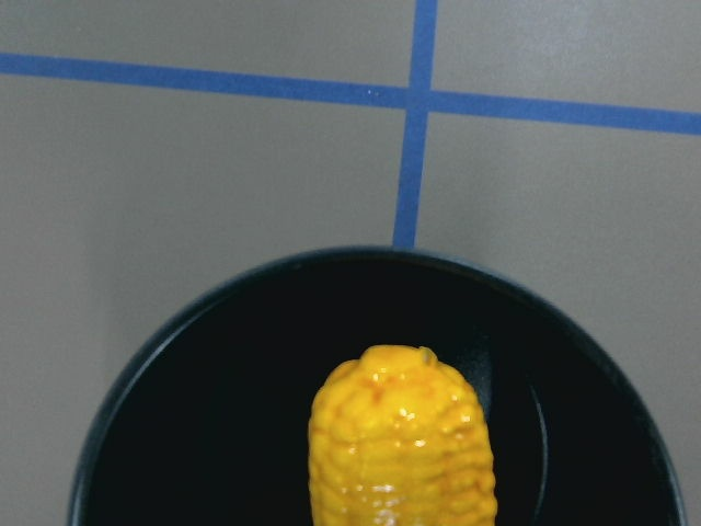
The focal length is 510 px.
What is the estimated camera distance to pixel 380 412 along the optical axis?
0.503ft

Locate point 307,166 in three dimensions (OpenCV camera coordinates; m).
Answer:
(-0.020, -0.044, 0.232)

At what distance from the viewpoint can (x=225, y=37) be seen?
0.771ft

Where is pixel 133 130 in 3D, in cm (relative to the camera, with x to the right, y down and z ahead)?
(-10.2, -6.1, 23.6)

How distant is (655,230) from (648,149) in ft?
0.119

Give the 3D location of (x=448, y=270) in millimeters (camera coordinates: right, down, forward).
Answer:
(27, 2, 141)

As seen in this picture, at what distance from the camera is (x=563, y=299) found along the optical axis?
0.225 metres

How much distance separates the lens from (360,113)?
0.758 feet

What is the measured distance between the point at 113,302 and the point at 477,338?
0.165m

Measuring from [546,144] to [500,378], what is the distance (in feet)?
0.348

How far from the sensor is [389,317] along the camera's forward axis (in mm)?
215

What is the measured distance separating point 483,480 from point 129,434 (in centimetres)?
11.2

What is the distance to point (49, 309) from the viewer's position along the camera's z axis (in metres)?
0.236

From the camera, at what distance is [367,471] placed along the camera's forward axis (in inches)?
5.88

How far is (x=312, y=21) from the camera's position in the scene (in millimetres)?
233

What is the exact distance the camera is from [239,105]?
9.21 inches

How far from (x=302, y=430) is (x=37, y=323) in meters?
0.134

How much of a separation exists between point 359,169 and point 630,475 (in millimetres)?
155
